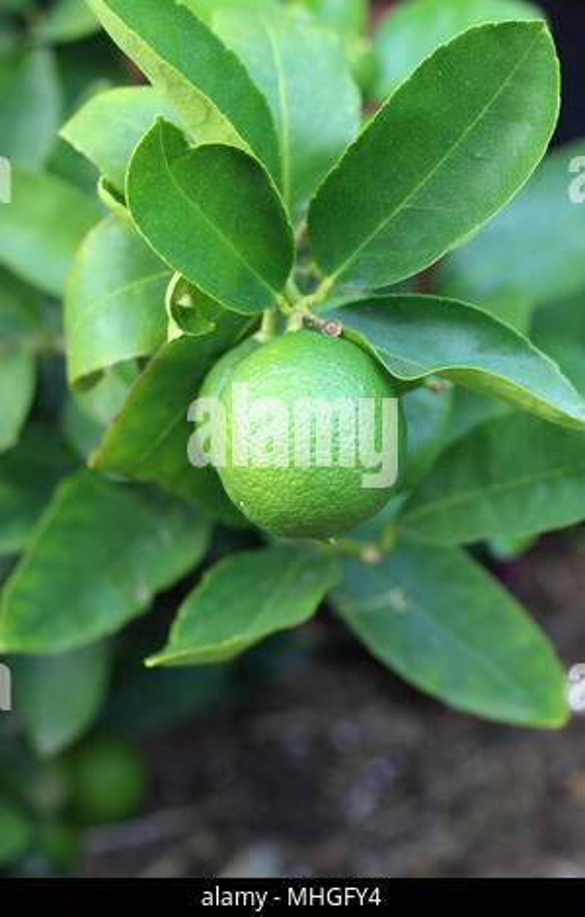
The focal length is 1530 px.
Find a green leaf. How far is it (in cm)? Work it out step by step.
Location: (439, 157)
Edge pixels: (328, 278), (548, 34)
Size in pixels = √((548 − 328)² + (278 − 34)²) = 329 px
Physical size ≈ 8.3 cm
Depth = focal length × physical size / size in pixels = 1530 × 8.3 / 329 = 38.6 cm
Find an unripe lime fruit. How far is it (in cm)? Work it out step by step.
Location: (303, 443)
Edge pixels: (299, 537), (312, 330)
Size in pixels = √((312 − 299)² + (537 − 330)²) = 207 px
Physical size ≈ 4.9 cm
Depth = focal length × physical size / size in pixels = 1530 × 4.9 / 207 = 36.2 cm
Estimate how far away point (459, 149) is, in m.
0.39
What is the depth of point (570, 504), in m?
0.44
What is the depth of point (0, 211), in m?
0.49
